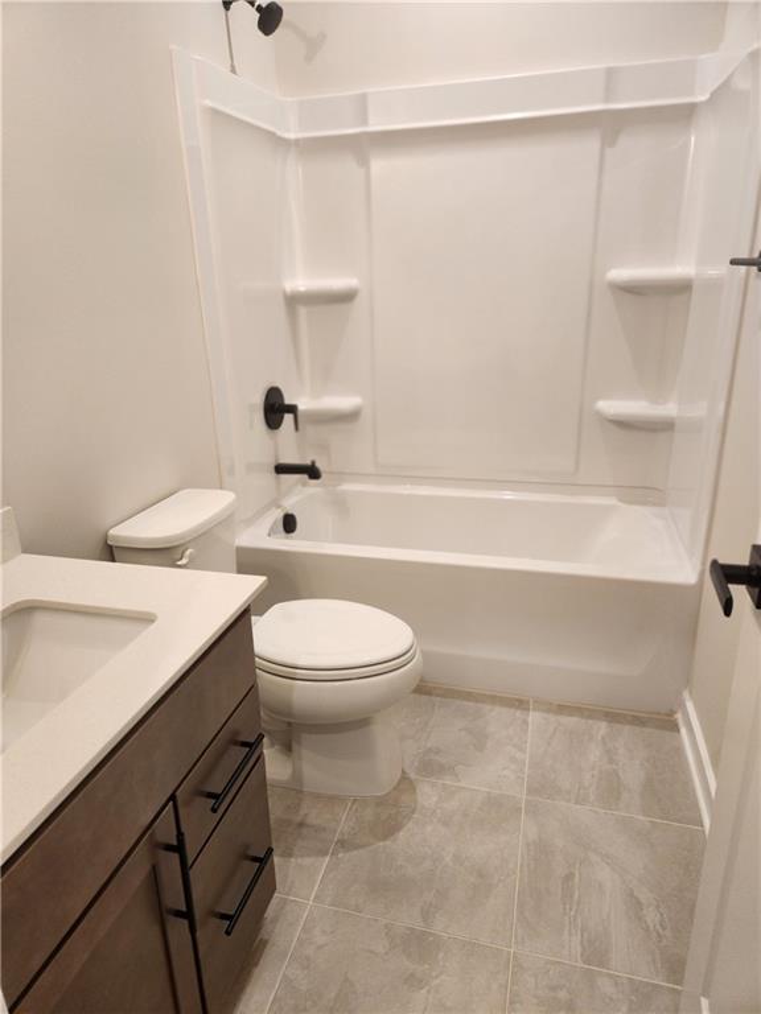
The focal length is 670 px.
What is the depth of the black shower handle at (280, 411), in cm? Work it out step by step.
Edges: (275, 385), (275, 431)
Real size ≈ 17.8 cm
Size in pixels = 431 - 385 = 46 px
Distance from the camera = focal length · real size / size in pixels = 670 · 17.8 / 46 = 259.3 cm
